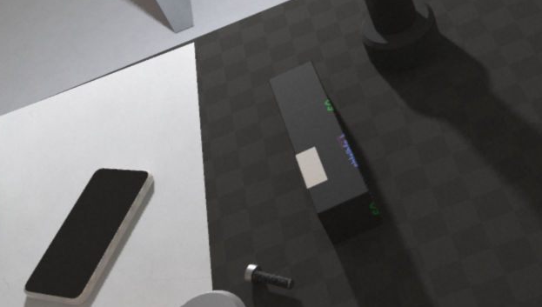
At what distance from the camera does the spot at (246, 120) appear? approx. 31.9 in
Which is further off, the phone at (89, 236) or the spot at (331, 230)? the phone at (89, 236)
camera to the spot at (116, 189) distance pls approx. 31.5 in
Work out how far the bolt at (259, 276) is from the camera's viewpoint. approx. 26.2 in
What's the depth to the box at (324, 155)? approx. 26.9 in
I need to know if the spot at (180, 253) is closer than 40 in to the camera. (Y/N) Y
